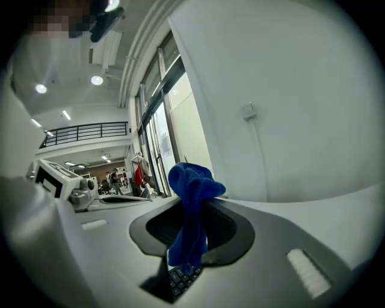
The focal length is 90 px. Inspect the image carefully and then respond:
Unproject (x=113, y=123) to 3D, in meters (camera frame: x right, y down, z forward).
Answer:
(-4.238, -1.425, 3.757)

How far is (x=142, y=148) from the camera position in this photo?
137.07 inches

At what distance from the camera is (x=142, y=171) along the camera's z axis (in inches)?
105.04

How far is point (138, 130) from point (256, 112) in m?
4.259

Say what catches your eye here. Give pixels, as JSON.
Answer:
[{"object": "blue cloth", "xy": [190, 179]}, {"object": "keyboard", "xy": [180, 278]}]

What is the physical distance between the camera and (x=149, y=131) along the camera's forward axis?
2691 millimetres

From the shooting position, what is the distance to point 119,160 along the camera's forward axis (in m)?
3.970

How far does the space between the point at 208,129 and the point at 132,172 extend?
9.546 ft

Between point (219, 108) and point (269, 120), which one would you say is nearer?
point (269, 120)

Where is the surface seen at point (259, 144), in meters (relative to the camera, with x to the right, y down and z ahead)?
(0.386, -0.036, 0.474)

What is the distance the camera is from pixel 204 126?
2.350 feet

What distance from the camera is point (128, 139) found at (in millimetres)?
4073

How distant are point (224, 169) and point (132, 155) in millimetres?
4261

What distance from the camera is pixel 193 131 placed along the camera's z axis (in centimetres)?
135.3

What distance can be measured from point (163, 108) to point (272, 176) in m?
2.200

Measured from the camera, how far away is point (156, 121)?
2.231 metres

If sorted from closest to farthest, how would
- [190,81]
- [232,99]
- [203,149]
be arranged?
1. [232,99]
2. [190,81]
3. [203,149]

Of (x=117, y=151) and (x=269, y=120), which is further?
(x=117, y=151)
